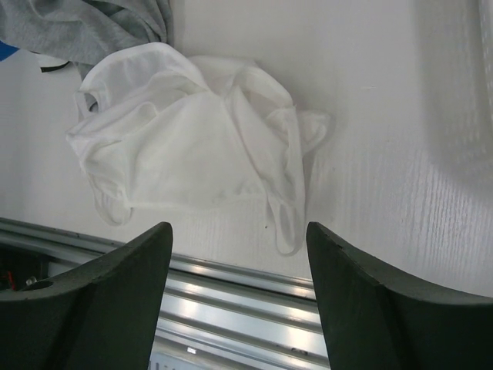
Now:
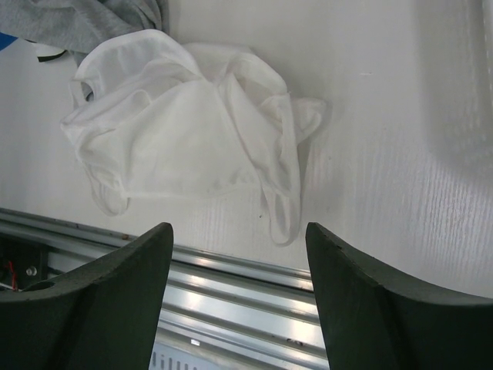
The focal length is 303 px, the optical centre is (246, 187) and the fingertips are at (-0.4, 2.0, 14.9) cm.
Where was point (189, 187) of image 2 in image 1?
[194, 198]
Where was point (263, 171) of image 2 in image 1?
[268, 182]
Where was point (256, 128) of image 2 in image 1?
[263, 140]
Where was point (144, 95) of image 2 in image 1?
[151, 107]
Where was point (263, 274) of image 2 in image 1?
[267, 283]
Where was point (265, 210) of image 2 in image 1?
[270, 221]
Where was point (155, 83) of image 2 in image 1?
[161, 95]
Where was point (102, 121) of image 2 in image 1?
[108, 132]
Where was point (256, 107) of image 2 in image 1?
[262, 120]
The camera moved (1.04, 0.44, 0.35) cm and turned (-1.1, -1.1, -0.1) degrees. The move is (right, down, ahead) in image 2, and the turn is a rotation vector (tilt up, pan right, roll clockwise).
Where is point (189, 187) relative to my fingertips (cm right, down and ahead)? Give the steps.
Same point in image 1: (194, 198)
Lens distortion: small
Corrected for the turn = (194, 198) rotated by (1.1, 1.1, 0.1) degrees = (200, 192)
Disparity in x = 200 - 189 = 11 px
Pixels from centre = 200 - 246 = -46 px
Depth = (focal length * move right - pixels from centre * move ahead) / disparity = (303 * 1.04 - (-46) * 0.35) / 11 = (315.12 - (-16.1)) / 11 = 331.22 / 11 = 30.1 cm
Right of the camera = (x - centre x) * depth / focal length = (189 - 246) * 30.1 / 303 = -5.7 cm
Down from the camera = (y - centre y) * depth / focal length = (187 - 187) * 30.1 / 303 = 0.0 cm
From the fingertips = (right, down, depth) - fingertips = (-5.7, 0.0, 30.1) - (-0.4, 2.0, 14.9) = (-5.3, -2.0, 15.2) cm
Between the fingers? no
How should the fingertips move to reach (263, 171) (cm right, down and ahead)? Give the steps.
Same point in image 1: (268, 182)
Lens distortion: small
Corrected for the turn = (268, 182) rotated by (1.1, 1.1, 0.1) degrees = (274, 176)
Disparity in x = 274 - 263 = 11 px
Pixels from centre = 274 - 246 = 28 px
Depth = (focal length * move right - pixels from centre * move ahead) / disparity = (303 * 1.04 - 28 * 0.35) / 11 = (315.12 - 9.8) / 11 = 305.32 / 11 = 27.8 cm
Right of the camera = (x - centre x) * depth / focal length = (263 - 246) * 27.8 / 303 = 1.6 cm
Down from the camera = (y - centre y) * depth / focal length = (171 - 187) * 27.8 / 303 = -1.5 cm
From the fingertips = (right, down, depth) - fingertips = (1.6, -1.5, 27.8) - (-0.4, 2.0, 14.9) = (2.0, -3.5, 12.9) cm
Between the fingers? no
